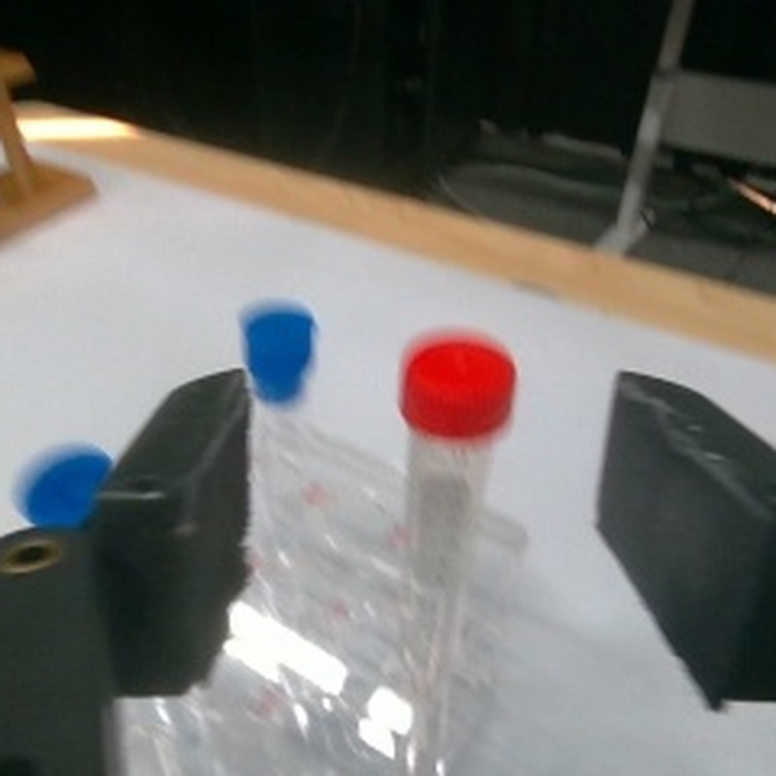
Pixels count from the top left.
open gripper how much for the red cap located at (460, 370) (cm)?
1.9
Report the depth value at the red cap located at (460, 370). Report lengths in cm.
12.5
